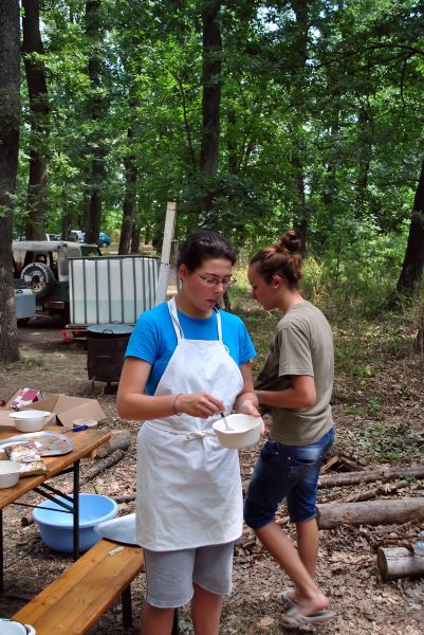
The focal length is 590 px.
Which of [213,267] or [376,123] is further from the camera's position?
[376,123]

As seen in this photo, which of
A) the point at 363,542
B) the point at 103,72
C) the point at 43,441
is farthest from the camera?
the point at 103,72

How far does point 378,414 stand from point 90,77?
15.6 m

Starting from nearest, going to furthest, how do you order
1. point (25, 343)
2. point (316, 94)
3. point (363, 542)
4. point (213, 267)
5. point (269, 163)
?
1. point (213, 267)
2. point (363, 542)
3. point (316, 94)
4. point (25, 343)
5. point (269, 163)

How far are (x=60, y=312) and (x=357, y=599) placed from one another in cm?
1110

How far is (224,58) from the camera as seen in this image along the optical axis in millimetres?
10328

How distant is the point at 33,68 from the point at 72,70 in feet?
5.57

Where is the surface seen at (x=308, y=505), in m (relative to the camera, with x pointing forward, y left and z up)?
(2.87, -0.47, -0.91)

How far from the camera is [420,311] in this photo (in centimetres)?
842

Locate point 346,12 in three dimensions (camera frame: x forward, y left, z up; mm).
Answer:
(10453, -2381, 5409)

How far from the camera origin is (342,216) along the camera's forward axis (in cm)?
1459

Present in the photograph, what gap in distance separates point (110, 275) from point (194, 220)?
246 cm

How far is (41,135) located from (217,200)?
3.27 meters

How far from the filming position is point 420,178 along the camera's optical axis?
38.0ft

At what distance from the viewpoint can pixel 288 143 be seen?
14906 mm

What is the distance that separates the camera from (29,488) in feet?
7.89

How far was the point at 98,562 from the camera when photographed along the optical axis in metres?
2.86

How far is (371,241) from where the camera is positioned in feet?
52.3

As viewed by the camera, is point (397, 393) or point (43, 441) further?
point (397, 393)

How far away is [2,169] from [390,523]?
7.87m

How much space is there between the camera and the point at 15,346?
9922 millimetres

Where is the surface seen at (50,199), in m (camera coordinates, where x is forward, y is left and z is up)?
(14.41, 3.96, 2.88)
